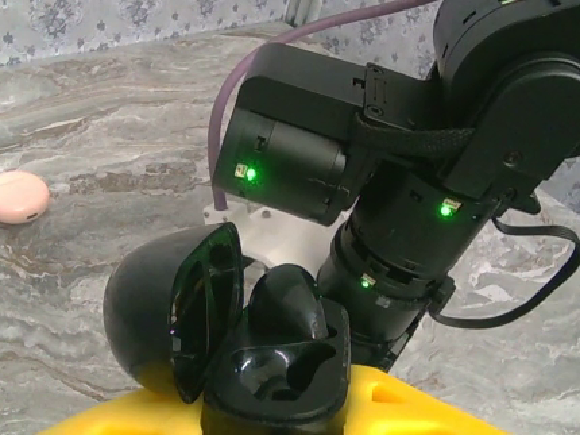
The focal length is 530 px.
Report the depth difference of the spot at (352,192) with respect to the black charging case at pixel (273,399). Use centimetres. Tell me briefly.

Looks like 15.3 centimeters.

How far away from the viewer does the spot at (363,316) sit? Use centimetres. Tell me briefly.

Maybe 26.2 centimeters.

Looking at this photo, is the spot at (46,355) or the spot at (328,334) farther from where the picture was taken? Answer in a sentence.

The more distant is the spot at (46,355).

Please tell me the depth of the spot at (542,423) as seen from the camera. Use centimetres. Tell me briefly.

Somewhere near 41.1 centimeters.

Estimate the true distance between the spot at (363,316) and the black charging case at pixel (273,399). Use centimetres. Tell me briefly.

About 20.1 centimeters, straight-line.

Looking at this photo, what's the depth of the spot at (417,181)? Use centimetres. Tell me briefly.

21.2 centimeters or so.

